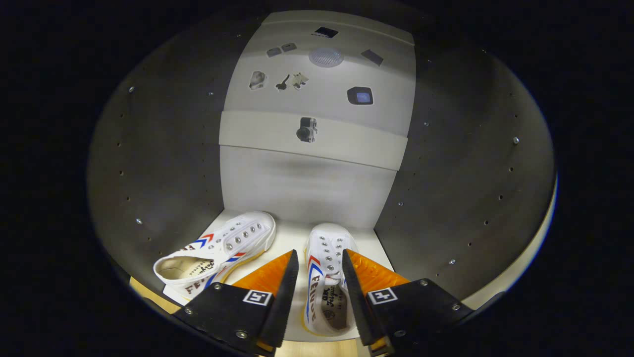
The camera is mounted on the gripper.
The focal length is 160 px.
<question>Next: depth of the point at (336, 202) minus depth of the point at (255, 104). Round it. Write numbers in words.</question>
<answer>Eight centimetres</answer>
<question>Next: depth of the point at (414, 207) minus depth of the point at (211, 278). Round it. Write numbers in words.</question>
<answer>Ten centimetres</answer>
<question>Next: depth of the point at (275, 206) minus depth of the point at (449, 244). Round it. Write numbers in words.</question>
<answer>Eighteen centimetres</answer>
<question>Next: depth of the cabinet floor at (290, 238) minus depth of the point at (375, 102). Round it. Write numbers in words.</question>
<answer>Four centimetres</answer>
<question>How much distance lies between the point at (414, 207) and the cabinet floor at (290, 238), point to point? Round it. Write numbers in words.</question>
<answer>Twenty-two centimetres</answer>
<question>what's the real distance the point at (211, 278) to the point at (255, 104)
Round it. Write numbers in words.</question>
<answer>Thirty centimetres</answer>
